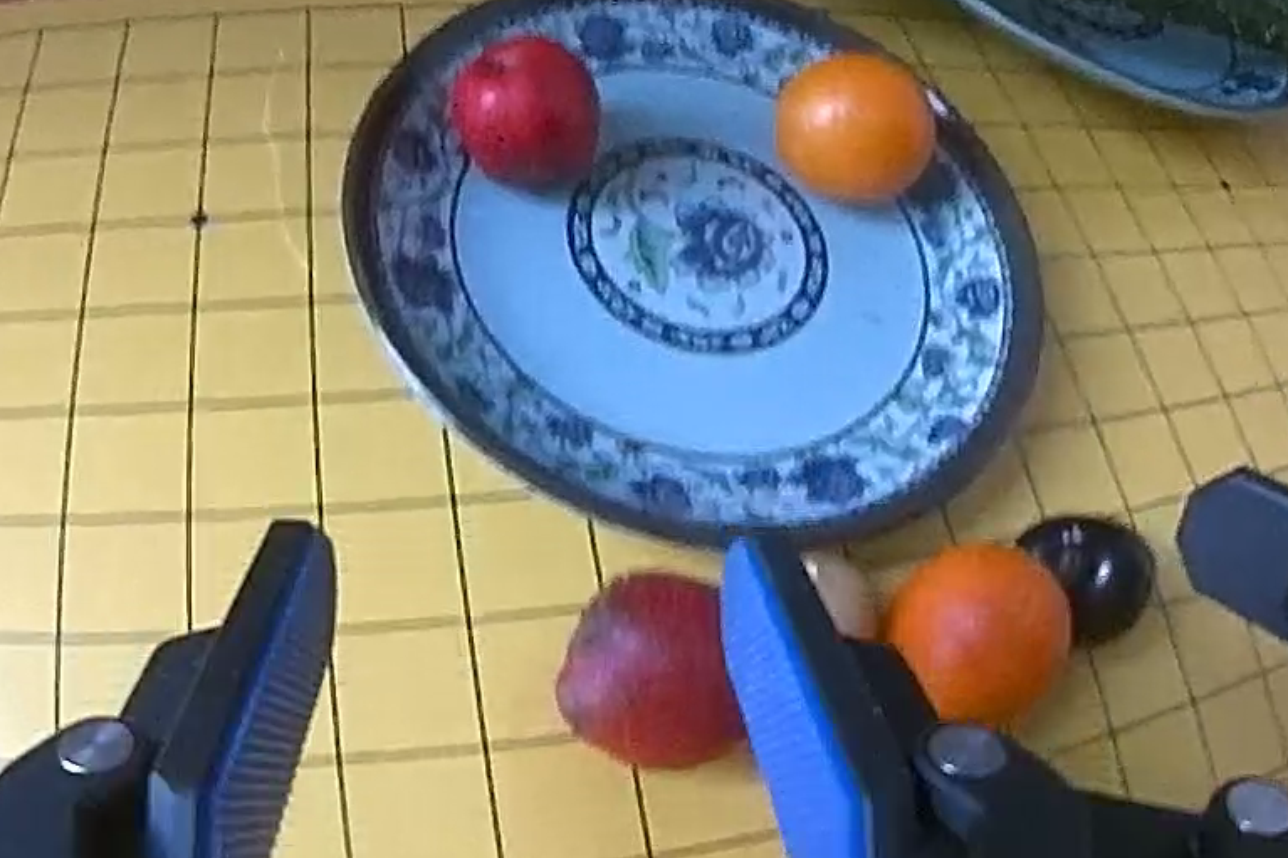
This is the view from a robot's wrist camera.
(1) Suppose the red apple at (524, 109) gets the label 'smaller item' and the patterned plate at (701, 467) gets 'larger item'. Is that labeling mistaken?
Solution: no
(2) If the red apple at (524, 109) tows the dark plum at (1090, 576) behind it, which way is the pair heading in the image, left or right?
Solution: left
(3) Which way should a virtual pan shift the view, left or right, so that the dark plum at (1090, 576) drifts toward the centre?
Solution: right
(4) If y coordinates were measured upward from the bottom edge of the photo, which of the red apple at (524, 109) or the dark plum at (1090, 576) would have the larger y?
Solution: the red apple
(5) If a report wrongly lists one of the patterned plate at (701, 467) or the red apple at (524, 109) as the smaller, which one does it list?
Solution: the patterned plate
